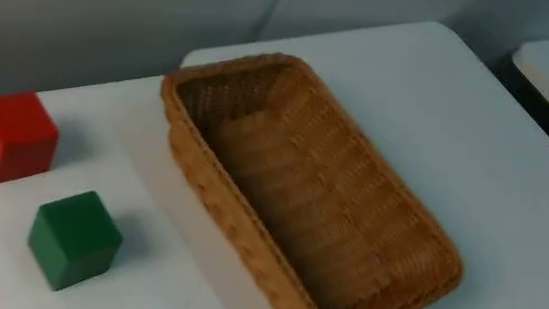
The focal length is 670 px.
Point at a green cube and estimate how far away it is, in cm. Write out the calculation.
Position in the image: (74, 236)
Edges: (54, 201), (93, 275)
Span in the image = sqrt((93 - 54)^2 + (275 - 201)^2) = 84 px
Real span: about 6.5 cm
Depth = focal length * real span / span in the image = 670 * 6.5 / 84 = 51.8 cm
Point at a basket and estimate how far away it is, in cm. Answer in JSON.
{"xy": [348, 255], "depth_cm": 65.6}
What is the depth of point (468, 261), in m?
0.733
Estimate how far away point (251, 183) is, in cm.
66.5
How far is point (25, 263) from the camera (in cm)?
52.7
